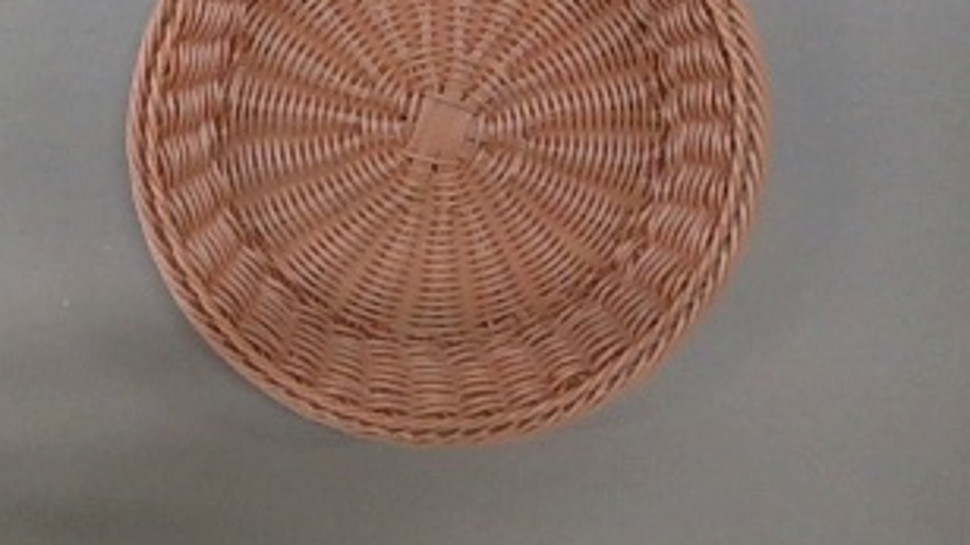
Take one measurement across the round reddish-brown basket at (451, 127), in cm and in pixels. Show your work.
Real size ≈ 28.9 cm
Edge pixels: (130, 126), (763, 126)
Size in the image = 763 - 130 = 633 px
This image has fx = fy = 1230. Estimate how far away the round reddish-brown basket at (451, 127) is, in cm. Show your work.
Distance from the camera = focal length × real size / size in the image = 1230 × 28.9 / 633 = 56.2 cm
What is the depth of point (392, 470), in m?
0.64
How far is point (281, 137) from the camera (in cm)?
60.6
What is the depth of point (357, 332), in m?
0.61
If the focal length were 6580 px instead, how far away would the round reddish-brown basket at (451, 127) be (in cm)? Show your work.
Distance from the camera = focal length × real size / size in the image = 6580 × 28.9 / 633 = 300.4 cm
